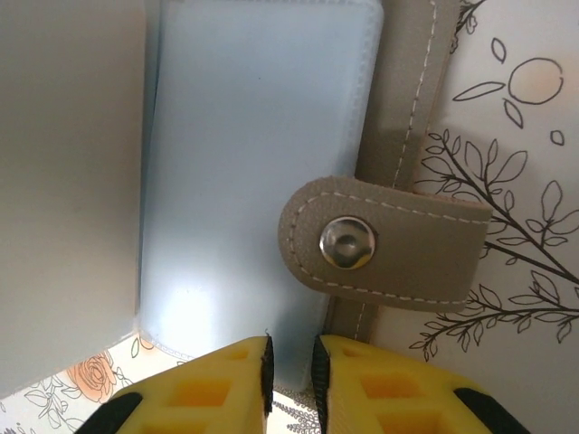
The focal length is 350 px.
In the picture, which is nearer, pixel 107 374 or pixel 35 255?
pixel 35 255

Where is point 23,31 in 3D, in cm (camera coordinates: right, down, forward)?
(-4.9, -3.4, 6.4)

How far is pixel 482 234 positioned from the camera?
0.06 meters

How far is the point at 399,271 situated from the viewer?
0.06 meters

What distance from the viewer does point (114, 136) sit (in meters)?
0.09

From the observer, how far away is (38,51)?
0.212ft

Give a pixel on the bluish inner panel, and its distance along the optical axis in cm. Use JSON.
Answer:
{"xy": [245, 163], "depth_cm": 8.4}

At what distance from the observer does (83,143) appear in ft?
0.25

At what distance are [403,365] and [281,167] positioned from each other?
0.161 feet

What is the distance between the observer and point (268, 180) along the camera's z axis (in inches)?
3.22

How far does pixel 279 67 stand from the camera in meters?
0.07

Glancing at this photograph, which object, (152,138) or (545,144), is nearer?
(545,144)

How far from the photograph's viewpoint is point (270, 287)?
8.9 centimetres

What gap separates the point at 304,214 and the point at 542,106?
0.170 feet

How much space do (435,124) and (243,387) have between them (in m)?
0.07

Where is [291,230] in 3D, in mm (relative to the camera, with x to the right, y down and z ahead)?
(0, 2, 63)
